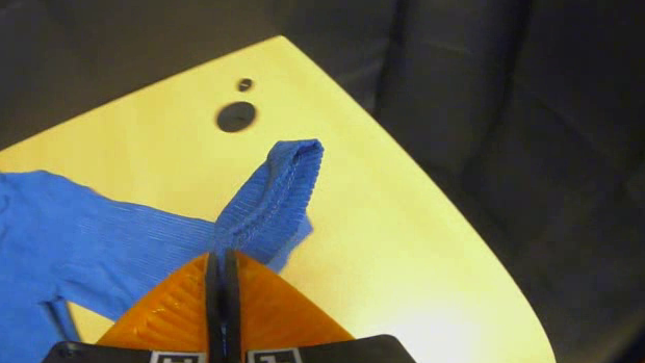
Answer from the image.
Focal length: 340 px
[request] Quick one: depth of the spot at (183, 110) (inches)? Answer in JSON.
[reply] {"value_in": 15.9}
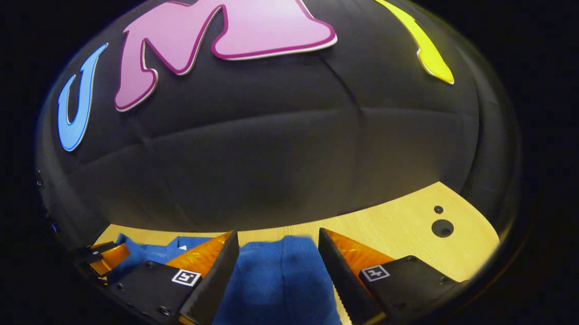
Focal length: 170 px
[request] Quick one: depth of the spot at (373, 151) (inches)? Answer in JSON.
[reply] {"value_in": 9.5}
